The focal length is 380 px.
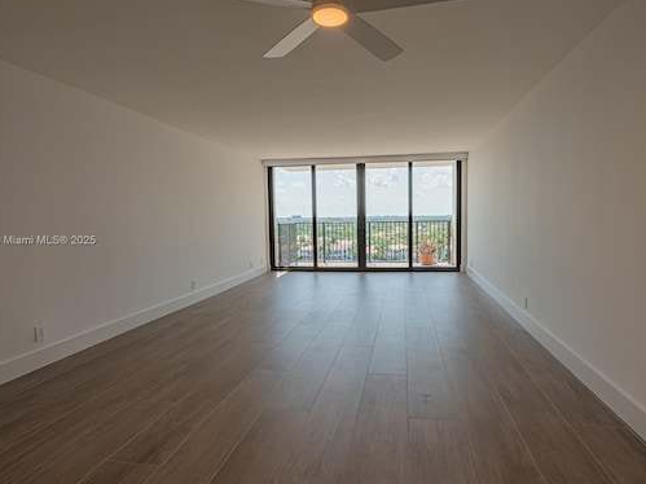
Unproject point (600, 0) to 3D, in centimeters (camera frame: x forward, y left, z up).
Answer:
(190, -144, 125)

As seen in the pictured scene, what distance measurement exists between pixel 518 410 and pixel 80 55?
139 inches

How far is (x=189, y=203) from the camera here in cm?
509

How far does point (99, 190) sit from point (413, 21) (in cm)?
306

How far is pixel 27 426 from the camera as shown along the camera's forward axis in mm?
2208

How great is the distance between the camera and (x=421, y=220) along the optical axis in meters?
7.57

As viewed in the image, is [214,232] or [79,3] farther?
[214,232]

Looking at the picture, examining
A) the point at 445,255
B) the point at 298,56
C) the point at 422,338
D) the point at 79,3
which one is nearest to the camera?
the point at 79,3

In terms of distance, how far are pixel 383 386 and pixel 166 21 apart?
2.54 metres

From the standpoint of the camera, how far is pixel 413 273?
701 centimetres

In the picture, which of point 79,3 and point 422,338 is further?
point 422,338

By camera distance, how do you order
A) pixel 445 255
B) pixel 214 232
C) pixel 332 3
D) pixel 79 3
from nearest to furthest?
pixel 332 3
pixel 79 3
pixel 214 232
pixel 445 255

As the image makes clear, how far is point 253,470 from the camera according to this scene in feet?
5.68

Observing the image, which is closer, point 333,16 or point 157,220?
point 333,16

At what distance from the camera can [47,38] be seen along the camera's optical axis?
94.3 inches

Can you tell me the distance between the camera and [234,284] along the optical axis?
6286 mm

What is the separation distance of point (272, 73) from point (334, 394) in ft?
7.66

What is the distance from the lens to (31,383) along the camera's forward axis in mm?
2756

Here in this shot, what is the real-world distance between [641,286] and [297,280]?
530 cm

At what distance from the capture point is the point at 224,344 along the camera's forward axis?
135 inches

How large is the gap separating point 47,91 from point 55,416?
2379 millimetres

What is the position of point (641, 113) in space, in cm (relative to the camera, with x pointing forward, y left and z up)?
(181, -159, 64)

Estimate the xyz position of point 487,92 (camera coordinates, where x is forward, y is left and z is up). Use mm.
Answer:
(3379, -1499, 1356)
